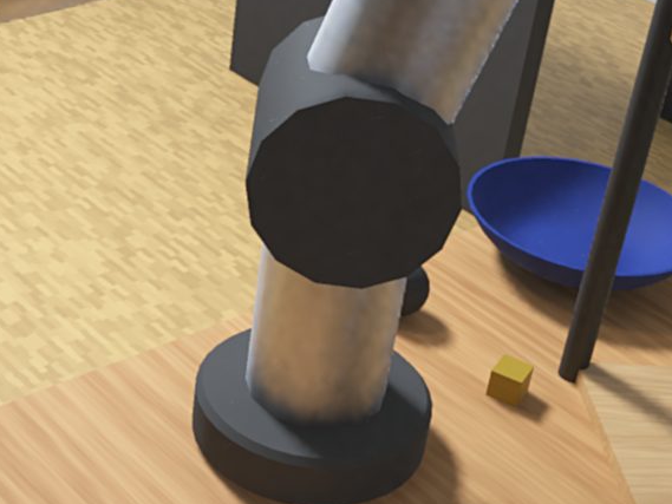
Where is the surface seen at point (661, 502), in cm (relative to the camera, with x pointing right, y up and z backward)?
(18.8, -14.4, -75.8)

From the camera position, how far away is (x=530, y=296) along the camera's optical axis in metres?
0.955

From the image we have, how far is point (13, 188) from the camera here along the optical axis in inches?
93.63

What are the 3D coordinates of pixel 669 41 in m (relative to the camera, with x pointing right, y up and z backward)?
(0.190, 0.120, -0.745)

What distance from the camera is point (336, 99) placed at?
0.615 m

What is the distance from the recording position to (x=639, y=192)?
1.052 meters

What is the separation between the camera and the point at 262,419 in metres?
0.736

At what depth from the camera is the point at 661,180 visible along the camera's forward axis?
9.098 feet

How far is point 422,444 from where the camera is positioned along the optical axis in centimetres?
75.6

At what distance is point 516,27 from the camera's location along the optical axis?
2.315 metres

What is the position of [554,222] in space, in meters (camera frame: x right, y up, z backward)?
(0.175, 0.024, -1.050)

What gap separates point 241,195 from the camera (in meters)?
2.469
